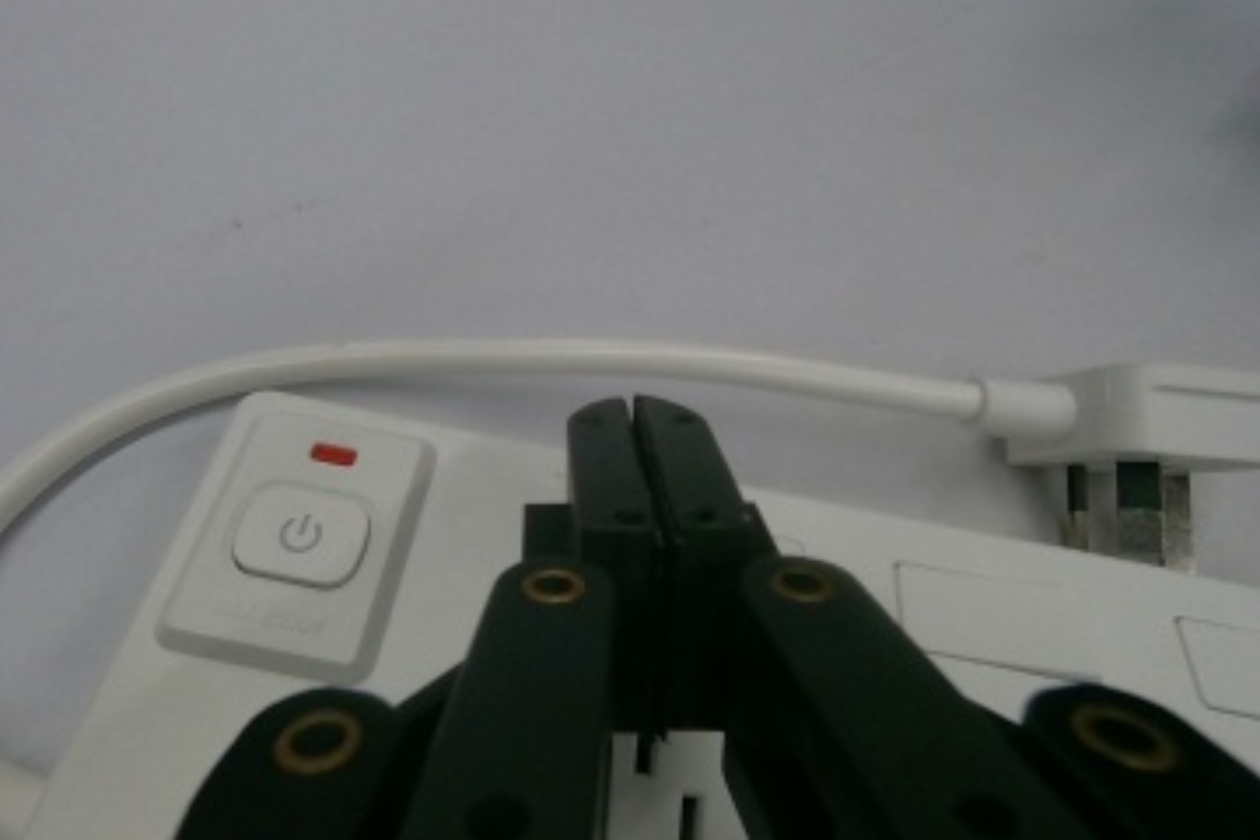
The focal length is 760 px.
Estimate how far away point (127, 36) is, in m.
0.210
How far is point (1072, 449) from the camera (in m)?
0.139
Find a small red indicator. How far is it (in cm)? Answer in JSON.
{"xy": [330, 453], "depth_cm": 11.5}
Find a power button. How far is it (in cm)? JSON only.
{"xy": [306, 526], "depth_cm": 10.8}
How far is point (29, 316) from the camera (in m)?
0.156
